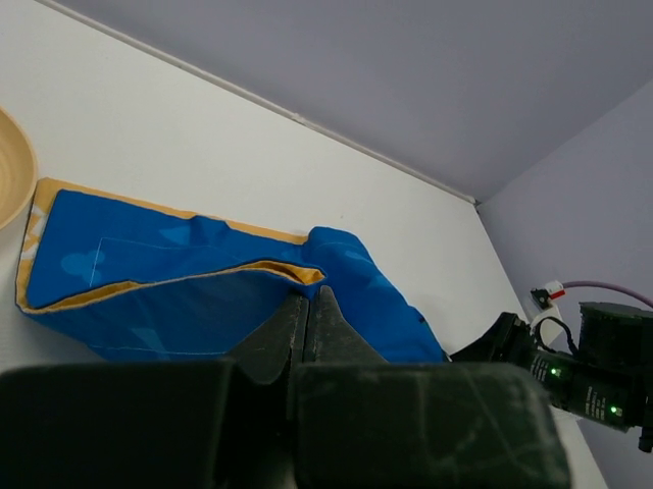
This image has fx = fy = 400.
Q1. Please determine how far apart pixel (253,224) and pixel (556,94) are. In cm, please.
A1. About 66.2 centimeters

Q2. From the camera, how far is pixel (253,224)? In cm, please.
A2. About 48.5 centimeters

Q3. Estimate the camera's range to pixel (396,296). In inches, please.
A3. About 16.2 inches

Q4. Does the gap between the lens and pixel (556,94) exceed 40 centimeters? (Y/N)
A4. Y

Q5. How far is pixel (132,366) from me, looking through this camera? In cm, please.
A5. About 3.5 centimeters

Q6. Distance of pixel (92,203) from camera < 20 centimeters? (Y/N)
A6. N

